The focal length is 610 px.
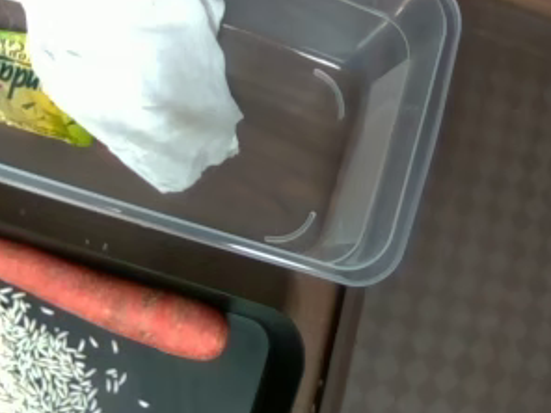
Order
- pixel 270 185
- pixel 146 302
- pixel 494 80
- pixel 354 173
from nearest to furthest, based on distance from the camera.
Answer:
pixel 146 302 → pixel 354 173 → pixel 270 185 → pixel 494 80

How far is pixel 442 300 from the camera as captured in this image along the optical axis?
33.5 centimetres

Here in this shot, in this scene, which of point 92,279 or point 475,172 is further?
point 475,172

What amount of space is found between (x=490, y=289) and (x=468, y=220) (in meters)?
0.041

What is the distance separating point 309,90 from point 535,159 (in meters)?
0.140

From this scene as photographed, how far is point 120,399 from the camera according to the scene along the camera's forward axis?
30.1 centimetres

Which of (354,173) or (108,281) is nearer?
(108,281)

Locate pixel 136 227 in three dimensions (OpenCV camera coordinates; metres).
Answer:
(-0.072, 0.011, 0.317)

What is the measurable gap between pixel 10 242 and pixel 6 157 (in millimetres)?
44

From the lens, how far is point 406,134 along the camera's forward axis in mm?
253

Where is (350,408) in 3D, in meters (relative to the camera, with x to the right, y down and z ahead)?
(0.040, 0.107, 0.318)

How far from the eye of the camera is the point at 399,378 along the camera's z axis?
0.325 metres

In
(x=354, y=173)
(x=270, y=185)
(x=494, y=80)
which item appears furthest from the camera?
(x=494, y=80)

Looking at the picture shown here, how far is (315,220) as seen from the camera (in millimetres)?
330

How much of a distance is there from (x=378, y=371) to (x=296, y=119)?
0.471 feet

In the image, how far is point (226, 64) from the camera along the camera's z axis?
0.332 metres

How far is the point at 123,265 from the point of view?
294 mm

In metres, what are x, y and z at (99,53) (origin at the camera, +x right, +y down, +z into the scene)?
(-0.085, -0.074, 0.292)

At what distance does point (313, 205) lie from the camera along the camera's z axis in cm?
33.1

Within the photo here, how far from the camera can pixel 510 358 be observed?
0.338 m

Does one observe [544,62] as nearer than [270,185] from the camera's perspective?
No

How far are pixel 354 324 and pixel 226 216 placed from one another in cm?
9.0

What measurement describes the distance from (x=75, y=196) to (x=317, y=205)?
0.139 meters
